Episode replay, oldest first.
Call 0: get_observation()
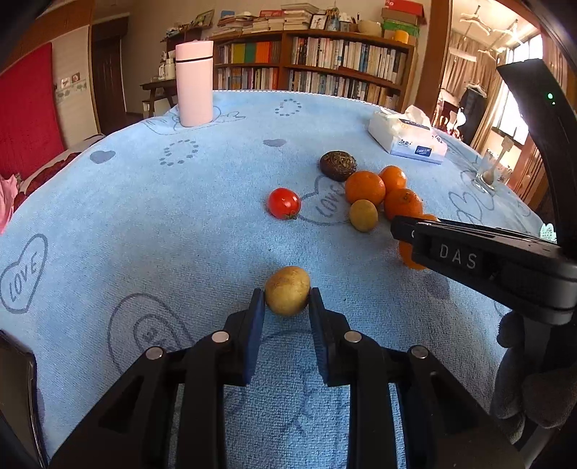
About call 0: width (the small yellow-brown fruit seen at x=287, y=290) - 1 inch
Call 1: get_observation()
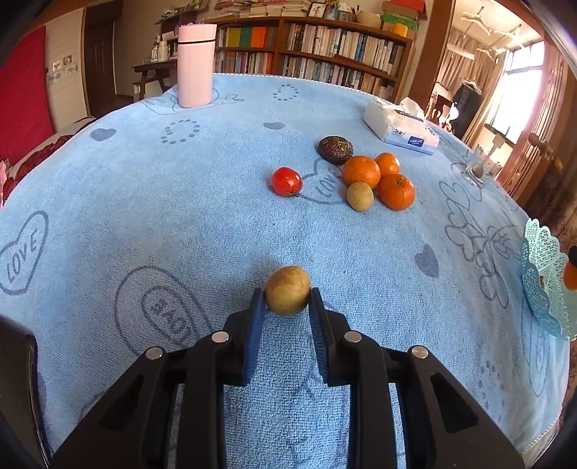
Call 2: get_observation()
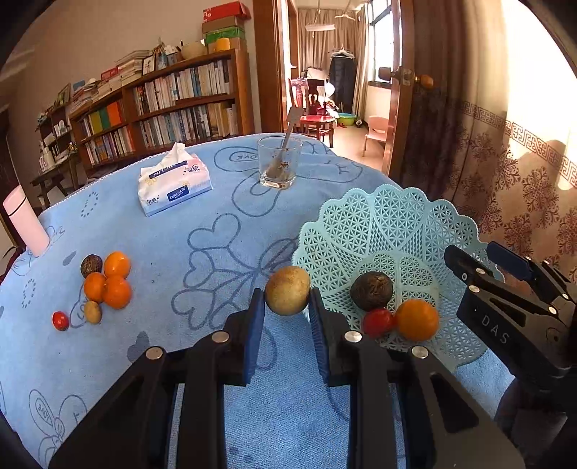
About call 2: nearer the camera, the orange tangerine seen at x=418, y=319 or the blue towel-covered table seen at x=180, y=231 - the orange tangerine
